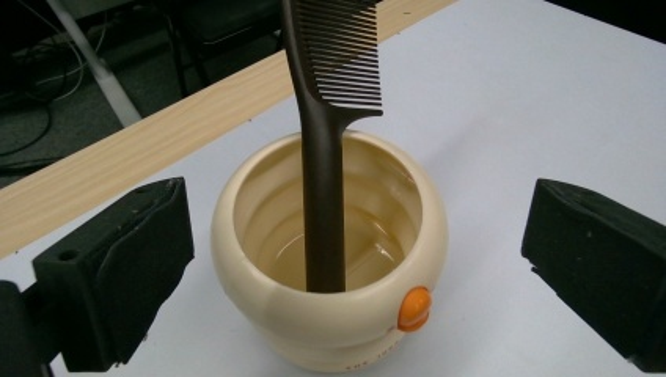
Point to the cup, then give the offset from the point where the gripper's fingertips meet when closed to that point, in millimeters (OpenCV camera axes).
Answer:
[330, 322], offset (-11, 45, 9)

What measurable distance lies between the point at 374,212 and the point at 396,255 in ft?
0.109

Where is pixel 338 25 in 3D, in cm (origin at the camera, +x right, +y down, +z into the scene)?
(0.2, -7.7, 16.1)

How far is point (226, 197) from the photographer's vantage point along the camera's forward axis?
149mm

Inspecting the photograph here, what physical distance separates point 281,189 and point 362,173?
0.152 feet

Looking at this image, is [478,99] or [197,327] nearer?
[197,327]

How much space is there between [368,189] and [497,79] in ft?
0.762

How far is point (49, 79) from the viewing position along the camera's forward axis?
138.8cm

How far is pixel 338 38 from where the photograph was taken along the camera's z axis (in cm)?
16.1

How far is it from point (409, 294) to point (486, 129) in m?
0.226

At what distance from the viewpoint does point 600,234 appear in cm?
6.9

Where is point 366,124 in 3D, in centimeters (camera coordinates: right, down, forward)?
(3.0, -5.7, 30.6)

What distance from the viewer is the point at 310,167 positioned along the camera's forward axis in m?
0.152

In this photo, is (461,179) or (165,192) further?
(461,179)

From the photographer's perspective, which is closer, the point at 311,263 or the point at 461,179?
the point at 311,263

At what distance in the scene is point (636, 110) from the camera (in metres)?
0.312

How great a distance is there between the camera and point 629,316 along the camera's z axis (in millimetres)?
64

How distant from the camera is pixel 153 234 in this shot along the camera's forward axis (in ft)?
0.246
